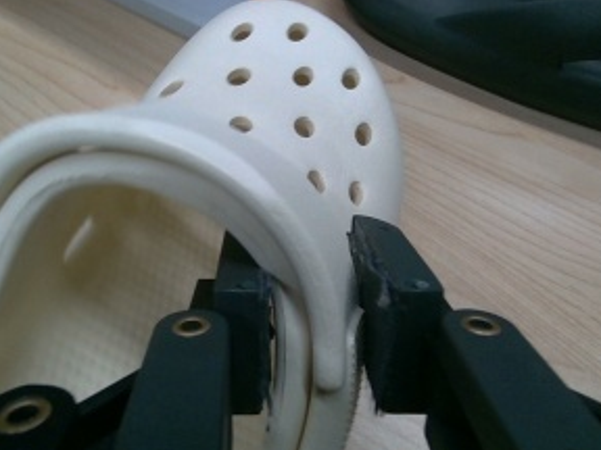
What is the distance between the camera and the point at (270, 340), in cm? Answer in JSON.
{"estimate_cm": 8.0}

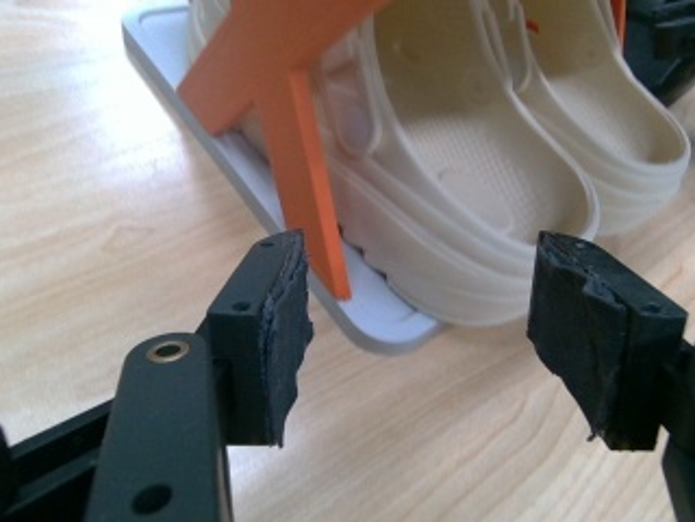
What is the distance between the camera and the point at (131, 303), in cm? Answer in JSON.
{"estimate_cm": 18.9}

